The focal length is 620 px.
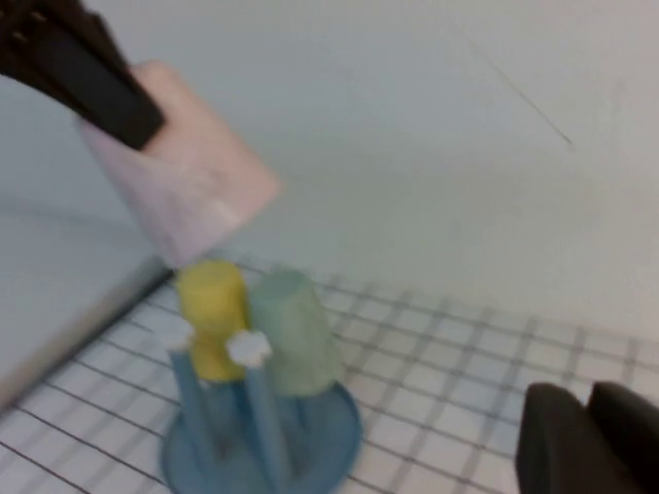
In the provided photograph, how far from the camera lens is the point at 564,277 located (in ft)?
2.128

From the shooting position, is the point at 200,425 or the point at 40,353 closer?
the point at 200,425

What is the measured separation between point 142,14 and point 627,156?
54.2 cm

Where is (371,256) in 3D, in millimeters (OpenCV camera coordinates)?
(54, -5, 766)

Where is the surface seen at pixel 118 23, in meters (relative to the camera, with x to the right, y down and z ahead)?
(-0.250, -0.285, 0.755)

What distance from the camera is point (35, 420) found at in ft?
2.042

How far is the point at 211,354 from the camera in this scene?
21.66 inches

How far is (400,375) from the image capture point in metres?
0.628

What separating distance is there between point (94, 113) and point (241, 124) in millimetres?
490

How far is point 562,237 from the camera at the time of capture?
0.627m

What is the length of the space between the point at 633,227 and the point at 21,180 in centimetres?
91.2

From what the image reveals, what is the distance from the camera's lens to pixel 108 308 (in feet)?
2.618

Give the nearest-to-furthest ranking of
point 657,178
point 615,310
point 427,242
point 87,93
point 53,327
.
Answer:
point 87,93, point 657,178, point 615,310, point 427,242, point 53,327

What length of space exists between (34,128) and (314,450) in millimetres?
686

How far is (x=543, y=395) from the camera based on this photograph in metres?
0.108

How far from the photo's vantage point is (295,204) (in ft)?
2.562

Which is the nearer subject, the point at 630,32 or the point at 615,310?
the point at 630,32

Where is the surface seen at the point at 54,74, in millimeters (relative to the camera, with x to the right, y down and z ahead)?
(-111, -76, 257)

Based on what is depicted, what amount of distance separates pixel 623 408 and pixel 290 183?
678mm

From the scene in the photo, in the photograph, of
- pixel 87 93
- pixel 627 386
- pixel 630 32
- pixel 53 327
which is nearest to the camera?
pixel 87 93

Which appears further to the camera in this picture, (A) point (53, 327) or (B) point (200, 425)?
(A) point (53, 327)

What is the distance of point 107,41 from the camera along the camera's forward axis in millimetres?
264

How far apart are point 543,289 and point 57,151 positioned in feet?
2.377
